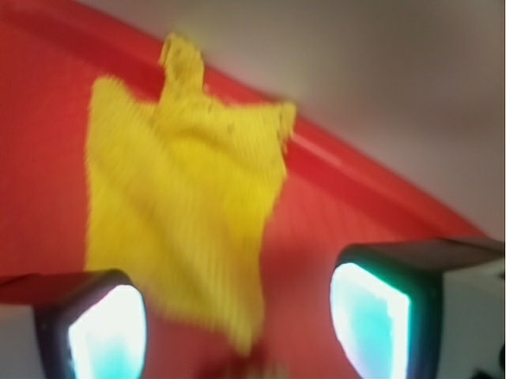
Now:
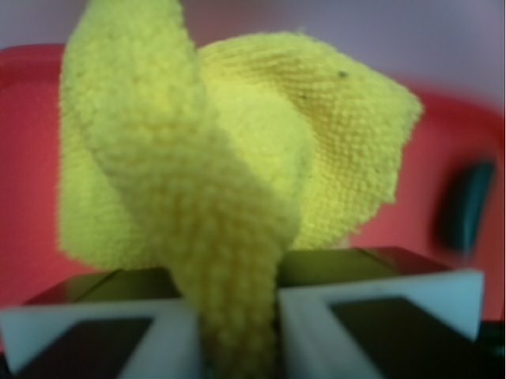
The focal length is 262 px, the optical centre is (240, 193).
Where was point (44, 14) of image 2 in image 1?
out of view
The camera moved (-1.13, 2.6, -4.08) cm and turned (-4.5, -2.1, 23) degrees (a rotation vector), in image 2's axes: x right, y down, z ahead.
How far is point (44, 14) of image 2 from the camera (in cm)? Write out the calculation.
In image 1: out of view, so can't triangulate
Depth ≈ 15.2 cm
